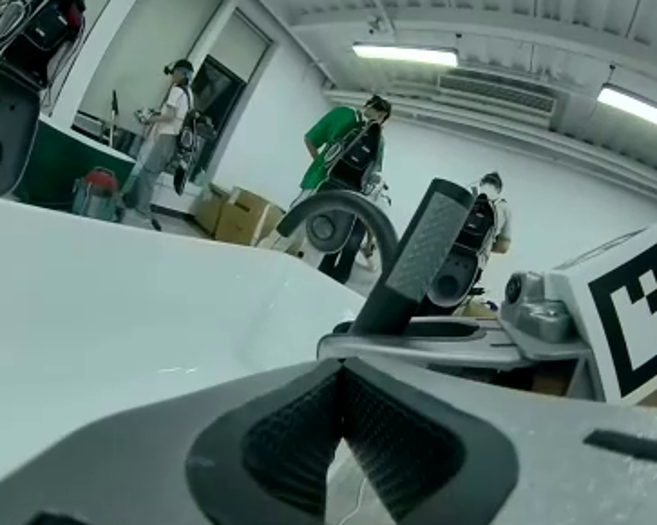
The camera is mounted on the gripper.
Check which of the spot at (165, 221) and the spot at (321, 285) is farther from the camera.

Farther: the spot at (165, 221)

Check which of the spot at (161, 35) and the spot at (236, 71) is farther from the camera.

Farther: the spot at (236, 71)

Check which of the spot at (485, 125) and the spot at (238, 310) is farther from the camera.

Farther: the spot at (485, 125)

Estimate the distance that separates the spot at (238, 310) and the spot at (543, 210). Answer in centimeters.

Estimated: 332 centimeters.

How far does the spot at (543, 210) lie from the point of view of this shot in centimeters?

The depth is 262 centimeters.

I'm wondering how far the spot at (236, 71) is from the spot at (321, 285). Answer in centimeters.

~321 centimeters

